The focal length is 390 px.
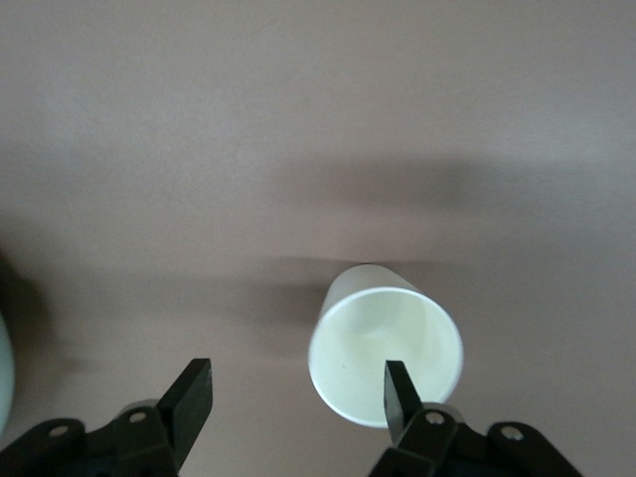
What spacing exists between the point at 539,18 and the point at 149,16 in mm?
240

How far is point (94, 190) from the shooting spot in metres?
0.257

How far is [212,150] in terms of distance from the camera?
25.2cm

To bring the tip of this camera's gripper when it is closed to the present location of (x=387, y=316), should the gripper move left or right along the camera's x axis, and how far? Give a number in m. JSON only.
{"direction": "right", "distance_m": 0.057}

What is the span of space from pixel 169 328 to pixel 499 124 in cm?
26.7

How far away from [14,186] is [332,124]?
0.217 metres

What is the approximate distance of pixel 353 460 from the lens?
0.303 meters

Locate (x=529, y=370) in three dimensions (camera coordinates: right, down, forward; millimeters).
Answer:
(156, 95, 286)

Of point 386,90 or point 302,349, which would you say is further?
point 302,349

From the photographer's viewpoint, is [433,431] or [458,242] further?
[458,242]

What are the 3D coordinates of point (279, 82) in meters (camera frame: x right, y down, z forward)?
(-0.026, -0.101, 0.243)

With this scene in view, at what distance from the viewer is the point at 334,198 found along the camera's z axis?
0.849 ft

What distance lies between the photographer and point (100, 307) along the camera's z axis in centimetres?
27.5

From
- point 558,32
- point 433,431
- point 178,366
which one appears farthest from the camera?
point 178,366

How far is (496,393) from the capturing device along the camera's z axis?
11.43 inches

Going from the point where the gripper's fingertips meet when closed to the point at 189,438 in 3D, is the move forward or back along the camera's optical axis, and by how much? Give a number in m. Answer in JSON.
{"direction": "back", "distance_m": 0.035}

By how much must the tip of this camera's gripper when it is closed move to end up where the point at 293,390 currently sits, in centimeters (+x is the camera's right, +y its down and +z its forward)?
(-1.0, 4.9, 12.5)

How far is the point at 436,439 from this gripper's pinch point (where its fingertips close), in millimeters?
76

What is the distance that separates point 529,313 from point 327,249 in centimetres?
15.4

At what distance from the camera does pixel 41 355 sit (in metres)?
0.282

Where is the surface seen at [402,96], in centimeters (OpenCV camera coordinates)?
(5.2, -9.3, 24.5)

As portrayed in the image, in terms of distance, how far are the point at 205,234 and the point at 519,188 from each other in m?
0.215

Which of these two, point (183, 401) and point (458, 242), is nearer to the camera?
point (183, 401)

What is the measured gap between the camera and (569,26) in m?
0.237

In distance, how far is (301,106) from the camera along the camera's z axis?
246 millimetres

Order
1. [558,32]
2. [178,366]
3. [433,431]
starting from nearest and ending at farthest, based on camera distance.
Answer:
1. [433,431]
2. [558,32]
3. [178,366]

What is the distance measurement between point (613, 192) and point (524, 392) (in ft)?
0.516
